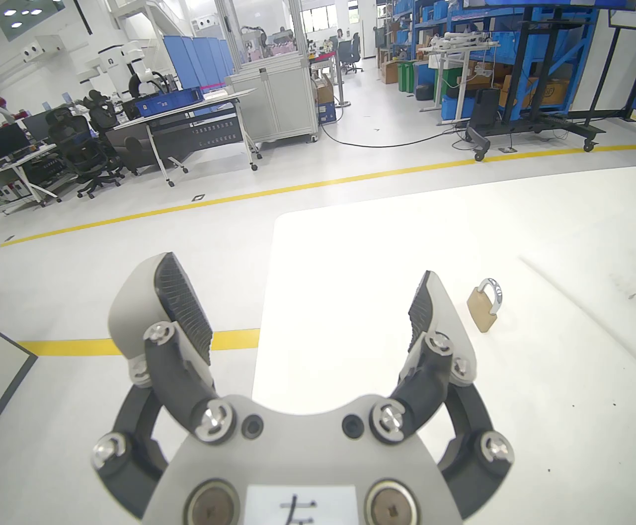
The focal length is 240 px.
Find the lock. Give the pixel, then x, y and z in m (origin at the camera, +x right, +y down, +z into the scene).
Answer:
(484, 306), at (0.206, 0.052, 0.273)

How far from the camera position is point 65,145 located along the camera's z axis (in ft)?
9.706

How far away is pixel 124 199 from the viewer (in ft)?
9.470

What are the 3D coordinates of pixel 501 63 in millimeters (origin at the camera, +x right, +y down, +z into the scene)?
(2029, -2097, 2273)

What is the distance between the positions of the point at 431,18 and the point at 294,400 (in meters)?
6.194

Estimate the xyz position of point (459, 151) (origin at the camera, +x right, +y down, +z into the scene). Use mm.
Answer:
(1411, -1034, 2163)

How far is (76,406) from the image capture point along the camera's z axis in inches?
42.75

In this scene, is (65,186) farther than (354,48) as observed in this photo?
No

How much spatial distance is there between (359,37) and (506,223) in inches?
303.29

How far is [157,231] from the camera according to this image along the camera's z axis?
84.20 inches

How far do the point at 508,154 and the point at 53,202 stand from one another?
5.885 metres

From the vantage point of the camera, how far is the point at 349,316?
32.9 centimetres

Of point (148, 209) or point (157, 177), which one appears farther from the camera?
point (157, 177)

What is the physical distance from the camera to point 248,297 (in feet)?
4.545

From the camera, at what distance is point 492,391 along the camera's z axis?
238mm

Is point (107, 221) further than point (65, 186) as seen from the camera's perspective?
No

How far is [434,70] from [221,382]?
16.540ft

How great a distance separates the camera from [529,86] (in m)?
2.061
